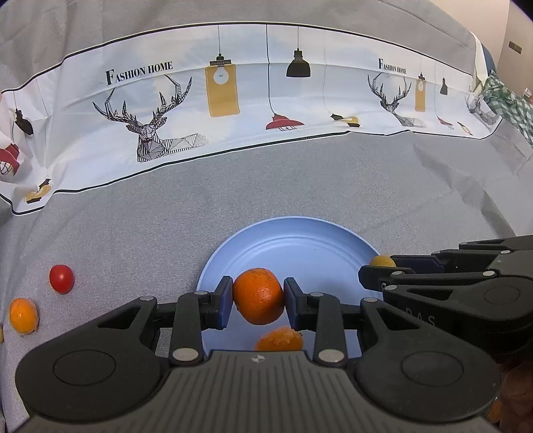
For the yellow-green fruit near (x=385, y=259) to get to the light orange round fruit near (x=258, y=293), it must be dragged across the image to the left.
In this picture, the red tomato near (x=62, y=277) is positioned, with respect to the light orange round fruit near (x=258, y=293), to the left.
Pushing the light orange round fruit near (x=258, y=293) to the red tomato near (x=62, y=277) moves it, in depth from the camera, farther
